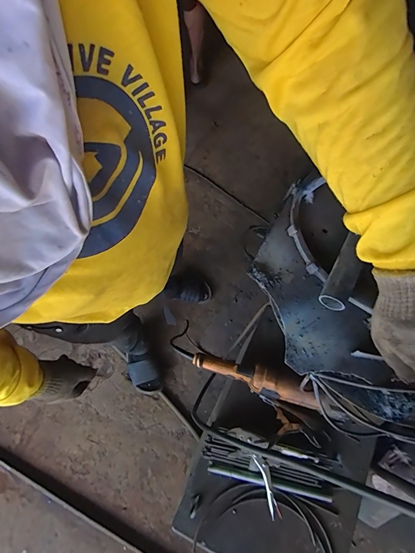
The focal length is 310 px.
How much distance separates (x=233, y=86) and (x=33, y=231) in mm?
1544

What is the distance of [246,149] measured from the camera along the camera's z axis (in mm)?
1492

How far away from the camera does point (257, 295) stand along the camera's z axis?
4.198ft

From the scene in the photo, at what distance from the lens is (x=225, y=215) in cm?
141.9

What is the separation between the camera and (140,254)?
1.036 feet

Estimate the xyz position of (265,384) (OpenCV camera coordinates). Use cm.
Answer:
(11.8, 21.9, 63.5)

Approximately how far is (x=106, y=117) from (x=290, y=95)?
15.5cm

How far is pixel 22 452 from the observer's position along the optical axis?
1081mm

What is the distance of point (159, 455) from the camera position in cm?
109.9

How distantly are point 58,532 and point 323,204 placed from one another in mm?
1263

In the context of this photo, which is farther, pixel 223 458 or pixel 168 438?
pixel 168 438

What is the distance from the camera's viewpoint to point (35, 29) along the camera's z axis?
134 millimetres

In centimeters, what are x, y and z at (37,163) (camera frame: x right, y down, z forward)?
(-10.3, -6.9, 19.1)

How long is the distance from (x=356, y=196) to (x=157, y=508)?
117.4 cm

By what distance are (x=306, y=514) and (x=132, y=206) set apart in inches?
26.10

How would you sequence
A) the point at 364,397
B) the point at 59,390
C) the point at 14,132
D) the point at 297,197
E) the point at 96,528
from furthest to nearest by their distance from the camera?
the point at 96,528 → the point at 59,390 → the point at 297,197 → the point at 364,397 → the point at 14,132

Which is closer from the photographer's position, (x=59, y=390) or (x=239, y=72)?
(x=59, y=390)

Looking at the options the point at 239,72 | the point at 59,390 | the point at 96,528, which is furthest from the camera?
the point at 239,72

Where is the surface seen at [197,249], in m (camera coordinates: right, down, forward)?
(-0.043, -0.118, 1.354)

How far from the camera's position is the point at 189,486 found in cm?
61.5

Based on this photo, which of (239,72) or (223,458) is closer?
(223,458)

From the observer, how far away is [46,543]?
1005 millimetres

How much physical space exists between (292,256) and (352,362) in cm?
15.9
